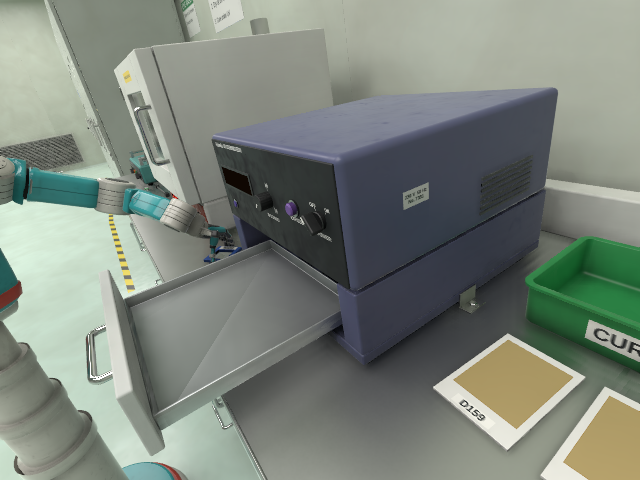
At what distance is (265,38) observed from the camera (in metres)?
0.88

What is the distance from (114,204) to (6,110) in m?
8.89

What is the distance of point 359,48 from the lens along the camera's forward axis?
1116 millimetres

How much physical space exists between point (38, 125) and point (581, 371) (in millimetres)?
9678

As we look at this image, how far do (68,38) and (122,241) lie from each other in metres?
1.91

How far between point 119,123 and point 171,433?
1967mm

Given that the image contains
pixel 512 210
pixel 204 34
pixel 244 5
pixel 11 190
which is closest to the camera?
pixel 512 210

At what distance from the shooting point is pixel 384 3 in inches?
38.40

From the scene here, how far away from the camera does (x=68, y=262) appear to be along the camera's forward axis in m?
3.19

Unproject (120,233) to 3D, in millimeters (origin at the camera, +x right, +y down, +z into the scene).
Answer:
(-2118, -69, 3677)

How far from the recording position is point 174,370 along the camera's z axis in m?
0.47

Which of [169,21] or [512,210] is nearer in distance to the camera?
[512,210]

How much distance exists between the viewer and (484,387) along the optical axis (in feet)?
1.39

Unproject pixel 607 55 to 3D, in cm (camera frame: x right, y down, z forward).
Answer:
(51.8, -33.2, 62.4)

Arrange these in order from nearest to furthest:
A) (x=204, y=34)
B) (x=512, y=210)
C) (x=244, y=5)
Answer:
(x=512, y=210)
(x=244, y=5)
(x=204, y=34)

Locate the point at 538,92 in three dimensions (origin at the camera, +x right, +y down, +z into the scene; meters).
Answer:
(0.330, -0.223, 0.522)

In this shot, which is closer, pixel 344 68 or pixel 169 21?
pixel 344 68

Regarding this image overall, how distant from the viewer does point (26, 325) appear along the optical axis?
232.6cm

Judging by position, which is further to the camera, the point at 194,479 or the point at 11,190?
the point at 194,479

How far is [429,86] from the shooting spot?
0.95 m

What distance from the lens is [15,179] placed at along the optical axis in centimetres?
69.5

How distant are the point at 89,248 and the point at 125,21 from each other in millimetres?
2183

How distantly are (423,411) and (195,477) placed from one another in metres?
1.20
